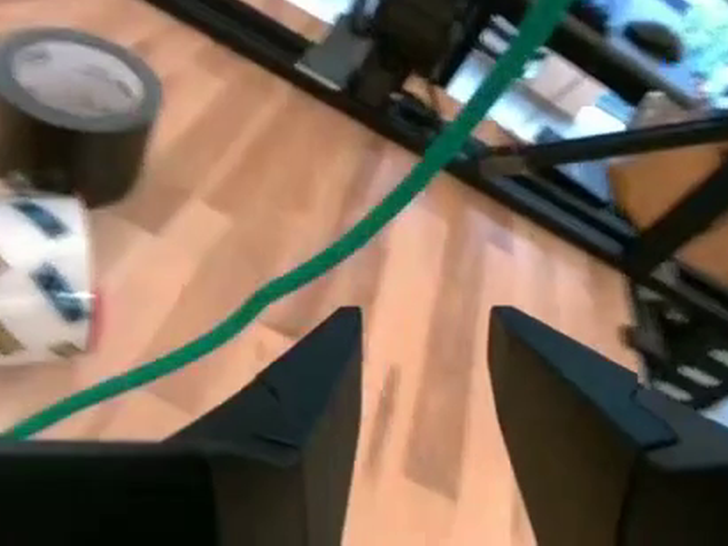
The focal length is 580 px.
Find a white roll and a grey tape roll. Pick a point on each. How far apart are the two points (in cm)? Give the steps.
White roll: pixel (25, 289), depth ≈ 25.9 cm
Grey tape roll: pixel (73, 87), depth ≈ 37.8 cm
Offset across the image ≈ 12.8 cm
Depth offset = 37.8 - 25.9 = 11.9 cm
Straight-line distance = sqrt(offset across the image^2 + depth offset^2) = sqrt(12.8^2 + 11.9^2) = 17.5 cm
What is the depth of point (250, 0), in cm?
69.1
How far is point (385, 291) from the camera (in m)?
0.484
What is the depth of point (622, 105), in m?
0.927
